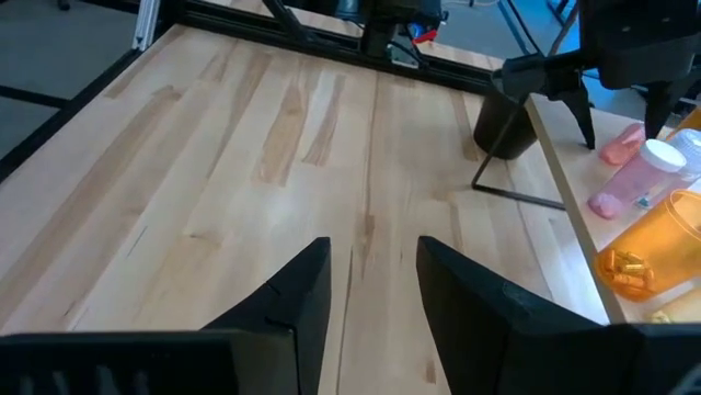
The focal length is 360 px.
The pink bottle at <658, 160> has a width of 24 mm.
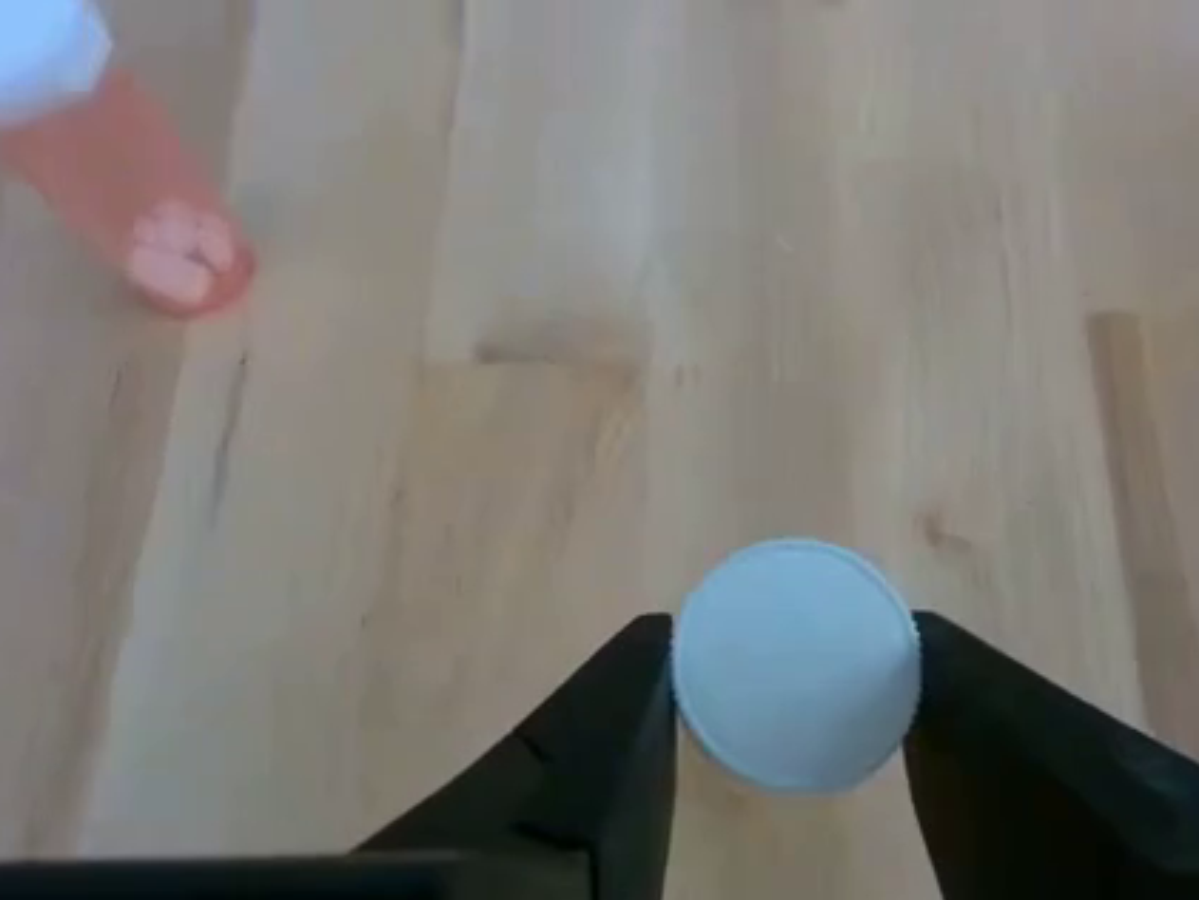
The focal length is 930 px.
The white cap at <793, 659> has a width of 25 mm.
